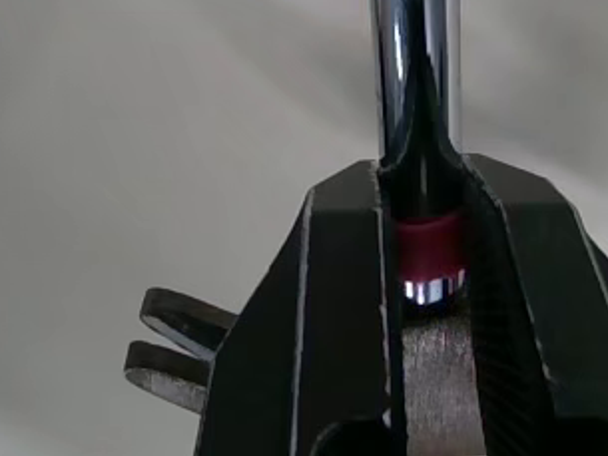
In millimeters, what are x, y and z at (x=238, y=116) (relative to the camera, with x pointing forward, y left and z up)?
(148, 12, 21)

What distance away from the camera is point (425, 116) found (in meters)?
0.089

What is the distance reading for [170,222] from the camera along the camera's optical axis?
0.515 feet

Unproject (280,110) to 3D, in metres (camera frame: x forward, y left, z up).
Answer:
(0.146, 0.004, 0.022)

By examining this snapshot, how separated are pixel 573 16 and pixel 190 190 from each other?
0.256 feet

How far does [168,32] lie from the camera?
0.146 metres

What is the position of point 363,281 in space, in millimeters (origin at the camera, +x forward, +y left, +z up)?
(70, -5, -5)

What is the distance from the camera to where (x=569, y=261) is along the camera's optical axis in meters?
0.069

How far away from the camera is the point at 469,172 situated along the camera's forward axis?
8.8 cm

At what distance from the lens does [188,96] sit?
149mm

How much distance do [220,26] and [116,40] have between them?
2.1cm

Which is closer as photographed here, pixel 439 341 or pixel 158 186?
pixel 439 341

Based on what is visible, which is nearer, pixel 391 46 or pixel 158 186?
pixel 391 46

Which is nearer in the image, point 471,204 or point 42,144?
point 471,204

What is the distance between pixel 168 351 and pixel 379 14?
0.168ft

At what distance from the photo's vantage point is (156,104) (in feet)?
0.495

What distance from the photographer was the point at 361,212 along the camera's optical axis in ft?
0.262

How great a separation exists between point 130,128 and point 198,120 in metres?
0.014

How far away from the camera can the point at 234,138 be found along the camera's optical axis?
14.9 centimetres
